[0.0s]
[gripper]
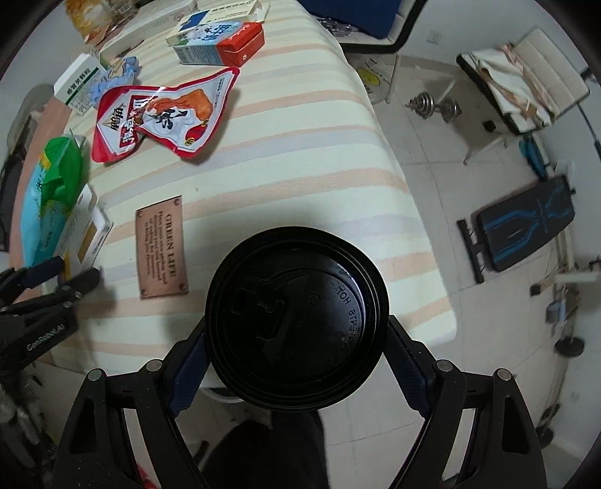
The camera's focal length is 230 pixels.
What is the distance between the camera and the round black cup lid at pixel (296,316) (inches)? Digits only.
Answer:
4.2
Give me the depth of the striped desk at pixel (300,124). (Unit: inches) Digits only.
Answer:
6.1
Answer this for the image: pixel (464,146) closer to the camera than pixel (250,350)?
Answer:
No.
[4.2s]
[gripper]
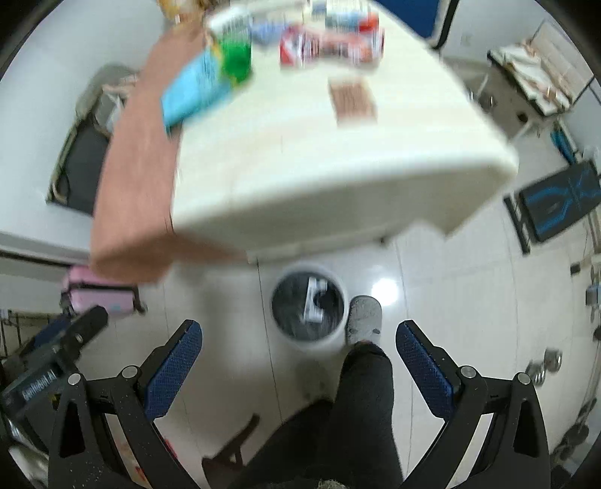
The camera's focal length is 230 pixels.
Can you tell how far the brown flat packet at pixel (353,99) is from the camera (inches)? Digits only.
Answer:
9.4
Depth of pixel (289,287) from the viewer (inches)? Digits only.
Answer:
31.3
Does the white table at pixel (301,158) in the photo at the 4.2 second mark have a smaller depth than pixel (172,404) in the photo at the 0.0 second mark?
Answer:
No.
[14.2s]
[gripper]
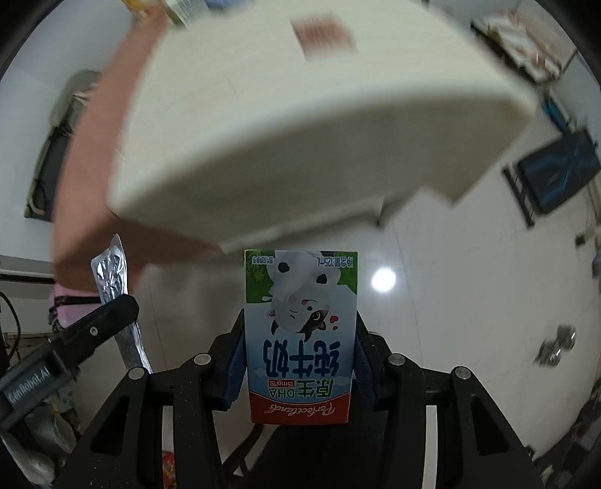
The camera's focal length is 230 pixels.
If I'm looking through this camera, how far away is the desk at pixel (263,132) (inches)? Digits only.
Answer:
5.9
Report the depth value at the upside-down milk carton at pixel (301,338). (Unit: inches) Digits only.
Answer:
3.7
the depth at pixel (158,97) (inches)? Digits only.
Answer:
7.2
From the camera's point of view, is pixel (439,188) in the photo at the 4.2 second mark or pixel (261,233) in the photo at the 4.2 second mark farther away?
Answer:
pixel (261,233) in the photo at the 4.2 second mark
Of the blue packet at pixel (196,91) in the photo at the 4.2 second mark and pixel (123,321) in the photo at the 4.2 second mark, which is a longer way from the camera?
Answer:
pixel (123,321) in the photo at the 4.2 second mark
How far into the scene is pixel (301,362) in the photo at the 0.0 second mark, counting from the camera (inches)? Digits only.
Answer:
4.2
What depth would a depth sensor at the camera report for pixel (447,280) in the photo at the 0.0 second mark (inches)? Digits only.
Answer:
33.9
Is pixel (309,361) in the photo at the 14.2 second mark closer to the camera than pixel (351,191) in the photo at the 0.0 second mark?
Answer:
Yes.
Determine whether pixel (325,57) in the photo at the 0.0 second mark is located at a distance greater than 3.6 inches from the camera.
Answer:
Yes.
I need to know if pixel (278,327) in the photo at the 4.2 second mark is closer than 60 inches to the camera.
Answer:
Yes.
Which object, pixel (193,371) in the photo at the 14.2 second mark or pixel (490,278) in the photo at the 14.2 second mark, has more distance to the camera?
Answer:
pixel (490,278) in the photo at the 14.2 second mark
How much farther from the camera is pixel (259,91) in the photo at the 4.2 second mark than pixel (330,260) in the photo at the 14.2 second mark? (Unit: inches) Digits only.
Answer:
7.1
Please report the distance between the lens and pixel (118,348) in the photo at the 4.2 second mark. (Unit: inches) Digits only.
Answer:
49.0
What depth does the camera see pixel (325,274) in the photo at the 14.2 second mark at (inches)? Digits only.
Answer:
3.7
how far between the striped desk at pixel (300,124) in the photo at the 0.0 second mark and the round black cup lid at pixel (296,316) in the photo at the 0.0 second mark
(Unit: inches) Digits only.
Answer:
5.4
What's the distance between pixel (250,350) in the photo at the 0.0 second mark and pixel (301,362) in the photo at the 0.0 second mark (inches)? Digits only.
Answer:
1.0
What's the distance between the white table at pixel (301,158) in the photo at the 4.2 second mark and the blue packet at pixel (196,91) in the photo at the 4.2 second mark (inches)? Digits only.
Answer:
8.4
